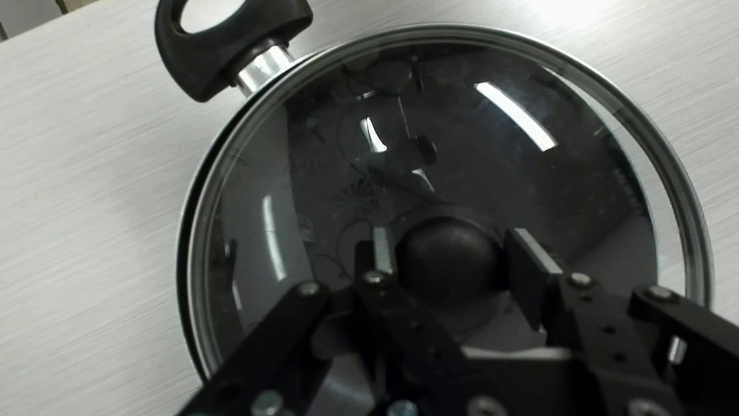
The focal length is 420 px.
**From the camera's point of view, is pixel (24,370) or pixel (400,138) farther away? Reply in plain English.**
Pixel (24,370) lies farther out.

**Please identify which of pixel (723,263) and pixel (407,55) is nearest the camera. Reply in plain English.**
Pixel (407,55) sits closer.

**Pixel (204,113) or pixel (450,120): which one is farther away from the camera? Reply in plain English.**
Pixel (204,113), it's more distant.

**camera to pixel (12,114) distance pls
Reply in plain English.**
307 millimeters or so.

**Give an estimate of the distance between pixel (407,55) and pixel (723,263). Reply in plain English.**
The distance is about 293 millimeters.

